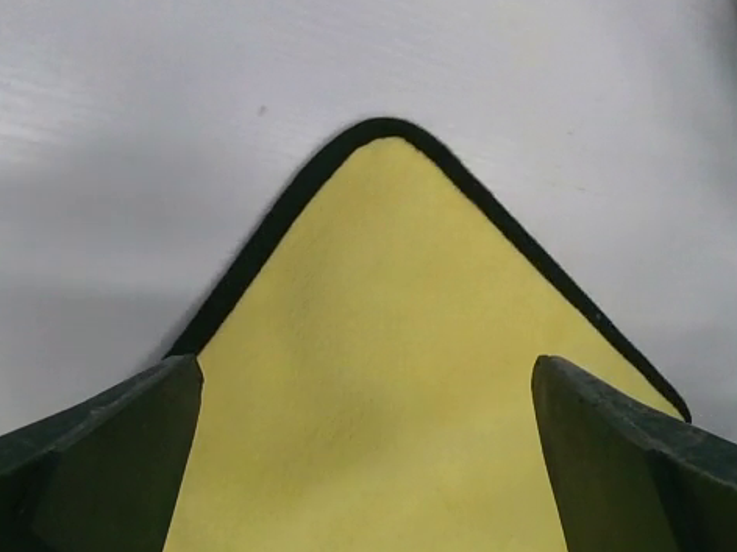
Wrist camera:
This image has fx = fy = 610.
depth reading for pixel [74, 8] = 7.8 inches
pixel [381, 289] camera distance = 10.1 inches
measured depth of pixel [345, 31] = 9.3 inches
estimated depth of pixel [38, 343] = 8.1 inches
measured depth of pixel [480, 312] = 11.0 inches
range to pixel [7, 477] = 3.0 inches
distance pixel [74, 8] to pixel [7, 477] = 6.7 inches
3D distance between pixel [478, 290] and pixel [381, 289] = 2.0 inches
